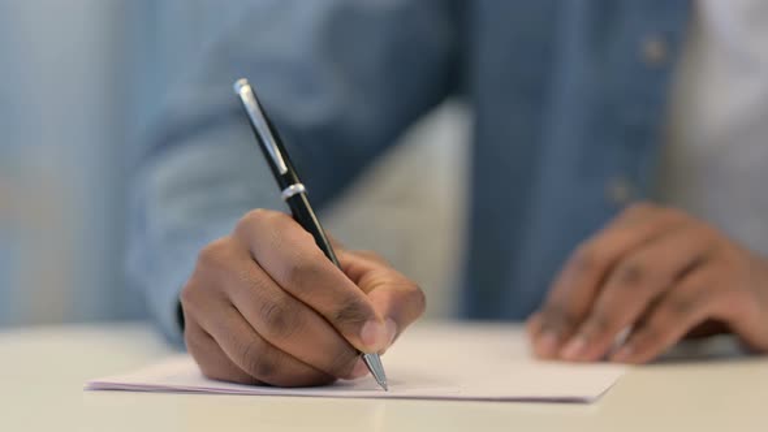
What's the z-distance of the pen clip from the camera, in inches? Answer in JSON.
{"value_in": 21.2}
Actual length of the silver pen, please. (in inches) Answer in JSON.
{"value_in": 5.2}
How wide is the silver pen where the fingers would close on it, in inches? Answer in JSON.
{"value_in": 0.3}
